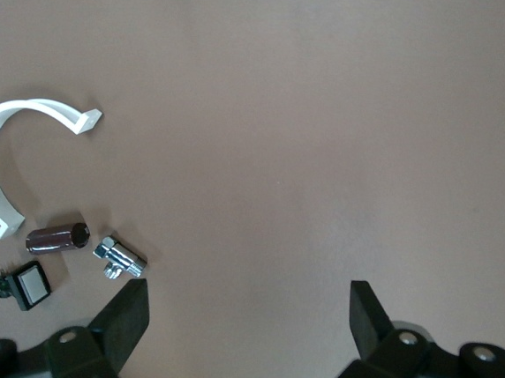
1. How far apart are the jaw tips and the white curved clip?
28.1 cm
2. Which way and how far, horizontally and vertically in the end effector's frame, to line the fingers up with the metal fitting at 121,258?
Left: 16.1 cm; down: 5.9 cm
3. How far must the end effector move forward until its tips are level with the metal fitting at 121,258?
22.1 cm
